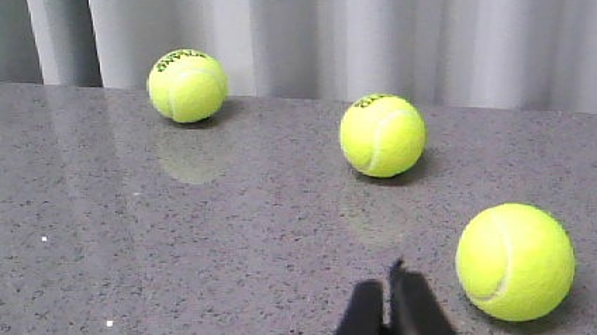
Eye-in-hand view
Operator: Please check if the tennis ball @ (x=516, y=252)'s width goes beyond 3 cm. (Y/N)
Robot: Y
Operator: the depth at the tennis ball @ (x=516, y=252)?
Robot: Relative to the camera, the tennis ball @ (x=516, y=252) sits at a depth of 0.375 m.
